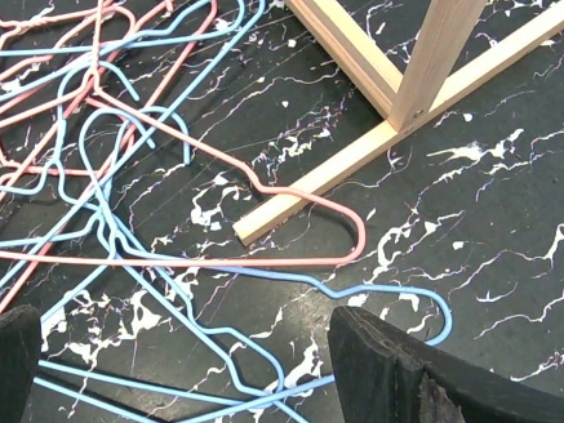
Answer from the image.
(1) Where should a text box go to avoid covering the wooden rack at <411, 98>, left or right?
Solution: left
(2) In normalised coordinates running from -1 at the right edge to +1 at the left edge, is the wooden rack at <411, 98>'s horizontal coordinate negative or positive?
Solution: negative
